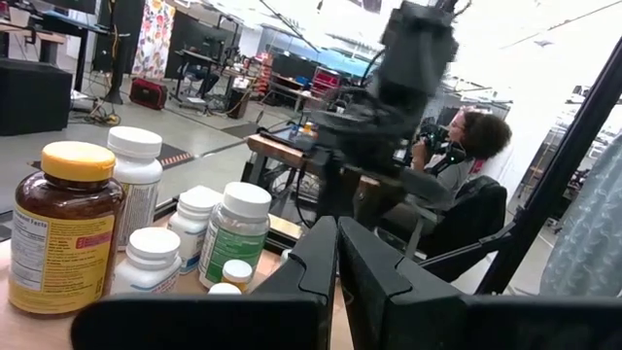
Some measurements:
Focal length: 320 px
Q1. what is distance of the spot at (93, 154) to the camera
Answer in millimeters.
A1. That's 248 mm.

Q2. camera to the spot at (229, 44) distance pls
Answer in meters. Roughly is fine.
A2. 5.46 m, roughly.

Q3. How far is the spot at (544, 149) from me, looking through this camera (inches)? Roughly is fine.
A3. It's 185 in away.

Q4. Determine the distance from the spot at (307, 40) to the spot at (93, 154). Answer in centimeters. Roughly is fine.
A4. Somewhere around 548 cm.

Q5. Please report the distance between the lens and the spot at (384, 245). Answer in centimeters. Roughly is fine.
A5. Roughly 8 cm from the viewpoint.

